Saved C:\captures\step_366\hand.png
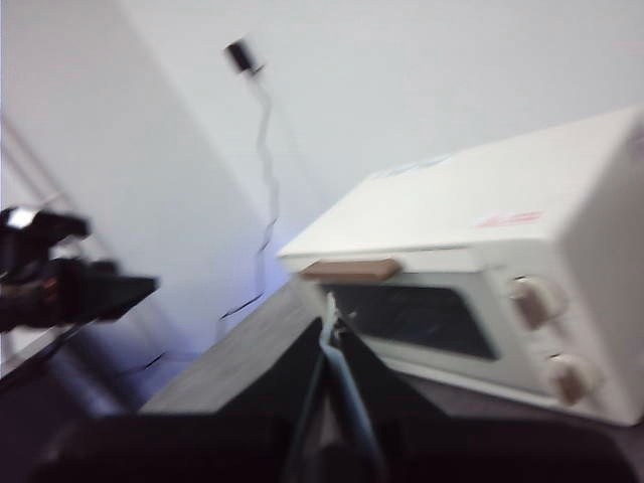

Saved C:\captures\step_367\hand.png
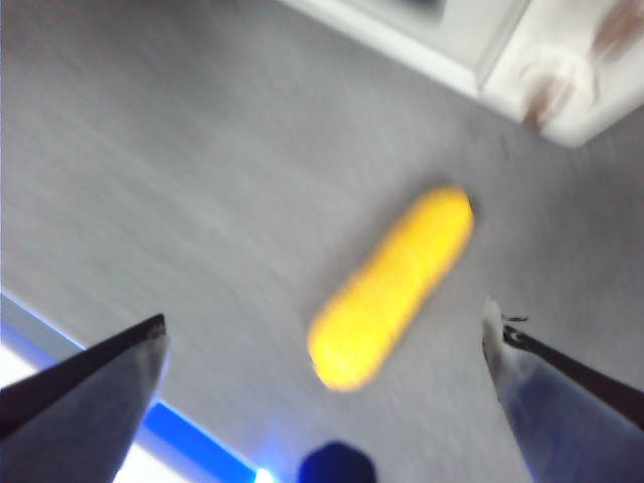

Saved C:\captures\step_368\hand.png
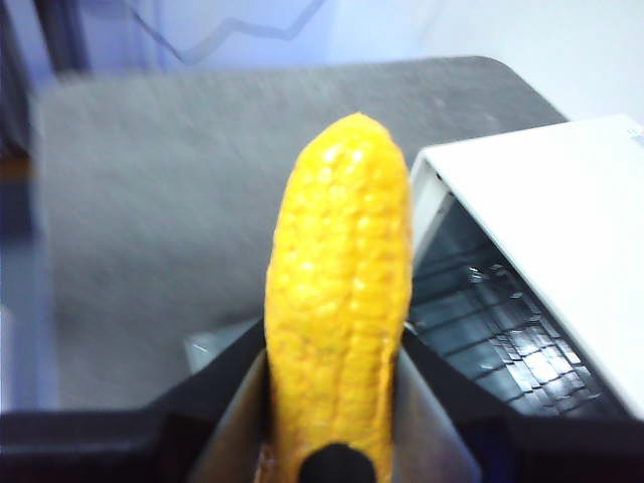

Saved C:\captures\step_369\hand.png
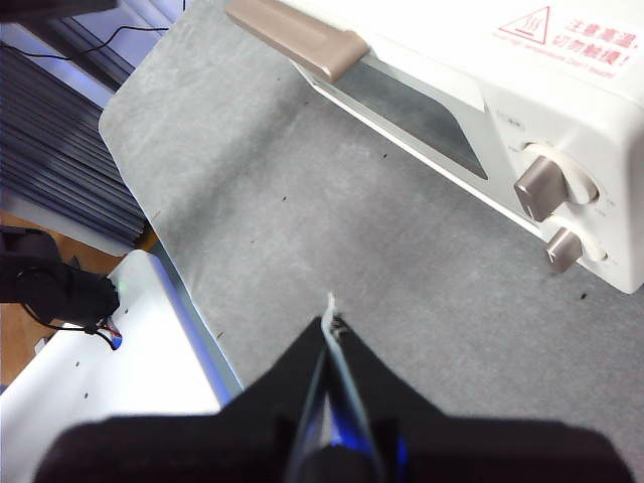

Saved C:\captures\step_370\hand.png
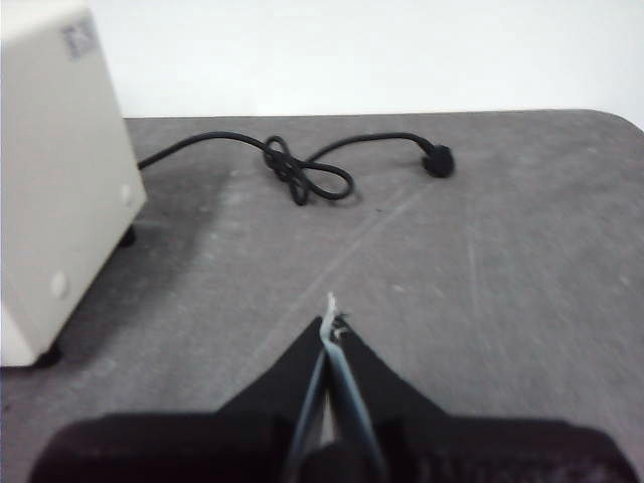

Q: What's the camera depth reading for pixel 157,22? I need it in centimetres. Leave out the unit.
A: 63.2
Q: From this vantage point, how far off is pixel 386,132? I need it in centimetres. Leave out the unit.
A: 64.5
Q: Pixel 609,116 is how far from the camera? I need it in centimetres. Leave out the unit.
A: 67.8
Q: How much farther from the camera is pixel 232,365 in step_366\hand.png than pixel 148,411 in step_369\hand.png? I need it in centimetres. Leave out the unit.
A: 35.1
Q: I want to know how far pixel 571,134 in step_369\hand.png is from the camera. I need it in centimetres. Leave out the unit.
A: 16.0
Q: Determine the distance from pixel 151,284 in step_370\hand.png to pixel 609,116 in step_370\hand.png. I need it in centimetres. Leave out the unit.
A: 67.5
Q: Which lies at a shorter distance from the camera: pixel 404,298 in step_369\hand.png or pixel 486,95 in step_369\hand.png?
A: pixel 486,95 in step_369\hand.png
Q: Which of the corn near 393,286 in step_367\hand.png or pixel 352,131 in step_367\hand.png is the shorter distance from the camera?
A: corn near 393,286 in step_367\hand.png
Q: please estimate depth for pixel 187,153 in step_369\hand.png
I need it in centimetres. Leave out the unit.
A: 62.2
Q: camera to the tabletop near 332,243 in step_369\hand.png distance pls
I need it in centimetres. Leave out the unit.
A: 43.9
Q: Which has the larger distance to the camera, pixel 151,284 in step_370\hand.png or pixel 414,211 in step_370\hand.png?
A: pixel 414,211 in step_370\hand.png
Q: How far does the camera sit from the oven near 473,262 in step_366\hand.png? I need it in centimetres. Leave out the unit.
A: 34.4
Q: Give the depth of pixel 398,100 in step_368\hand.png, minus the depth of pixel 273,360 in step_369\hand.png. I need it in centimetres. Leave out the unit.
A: 29.4
